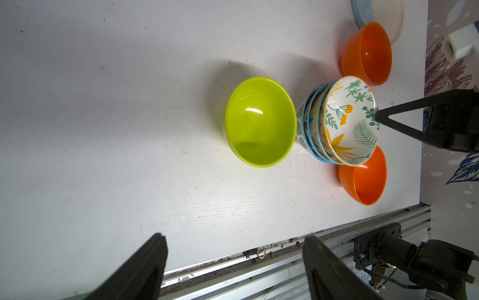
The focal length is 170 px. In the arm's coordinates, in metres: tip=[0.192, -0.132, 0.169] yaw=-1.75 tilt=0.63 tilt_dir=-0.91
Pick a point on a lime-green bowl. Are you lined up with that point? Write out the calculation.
Lime-green bowl: pixel (259, 121)
Spot straight below the gripper: (188, 184)
Gap right in the picture ~ 0.106 m
Gap up in the picture ~ 0.084 m
Picture right, in the arm's axes = (cos(yaw), sin(yaw)) = (cos(-1.75), sin(-1.75)) = (-0.178, -0.984)
Picture up, in the arm's axes = (-sin(yaw), cos(yaw)) = (0.984, -0.178)
Move = gap right * picture right + gap up * picture up = 0.106 * (-0.178, -0.984) + 0.084 * (0.984, -0.178) = (0.064, -0.119) m
Goal = tip + move = (0.192, -0.132) + (0.064, -0.119) = (0.256, -0.251) m
Distance to move = sqrt(0.064**2 + (-0.119)**2) = 0.135 m
Lined up (within 0.02 m)? 0.135 >= 0.02, so no
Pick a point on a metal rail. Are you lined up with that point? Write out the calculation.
Metal rail: pixel (259, 270)
Spot straight below the gripper: (188, 184)
Gap right in the picture ~ 0.116 m
Gap up in the picture ~ -0.150 m
Picture right, in the arm's axes = (cos(yaw), sin(yaw)) = (cos(-1.75), sin(-1.75)) = (-0.178, -0.984)
Picture up, in the arm's axes = (-sin(yaw), cos(yaw)) = (0.984, -0.178)
Move = gap right * picture right + gap up * picture up = 0.116 * (-0.178, -0.984) + (-0.150) * (0.984, -0.178) = (-0.168, -0.087) m
Goal = tip + move = (0.192, -0.132) + (-0.168, -0.087) = (0.024, -0.219) m
Distance to move = sqrt((-0.168)**2 + (-0.087)**2) = 0.189 m
Lined up (within 0.02 m)? 0.189 >= 0.02, so no
